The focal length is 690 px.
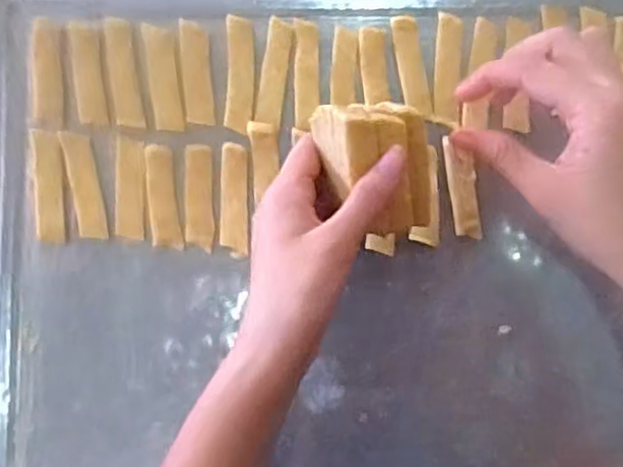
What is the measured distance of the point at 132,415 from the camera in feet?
1.35

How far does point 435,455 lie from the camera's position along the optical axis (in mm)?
400

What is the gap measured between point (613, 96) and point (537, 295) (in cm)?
14.5

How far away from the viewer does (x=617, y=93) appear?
0.996 ft

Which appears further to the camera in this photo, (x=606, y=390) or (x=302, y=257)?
(x=606, y=390)

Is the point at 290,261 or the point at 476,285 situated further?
the point at 476,285

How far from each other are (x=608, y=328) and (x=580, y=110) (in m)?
0.16

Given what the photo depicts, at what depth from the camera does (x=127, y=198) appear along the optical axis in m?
0.42

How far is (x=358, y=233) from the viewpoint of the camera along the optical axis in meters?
0.32

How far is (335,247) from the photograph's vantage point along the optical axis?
0.32 metres

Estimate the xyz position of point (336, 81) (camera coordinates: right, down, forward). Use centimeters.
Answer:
(1.6, -9.1, 41.8)

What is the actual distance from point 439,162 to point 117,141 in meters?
0.20

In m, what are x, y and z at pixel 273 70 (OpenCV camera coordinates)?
(-0.022, -0.098, 0.421)

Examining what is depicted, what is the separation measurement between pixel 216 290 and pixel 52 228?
0.11 metres

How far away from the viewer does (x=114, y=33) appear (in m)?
0.43

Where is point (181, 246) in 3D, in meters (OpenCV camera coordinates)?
(-0.078, 0.008, 0.420)

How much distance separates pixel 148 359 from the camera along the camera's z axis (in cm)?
41.4

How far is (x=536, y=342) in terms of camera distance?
0.41 meters

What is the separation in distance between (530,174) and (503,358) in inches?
5.33

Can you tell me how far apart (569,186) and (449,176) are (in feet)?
0.36

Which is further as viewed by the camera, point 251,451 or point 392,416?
point 392,416
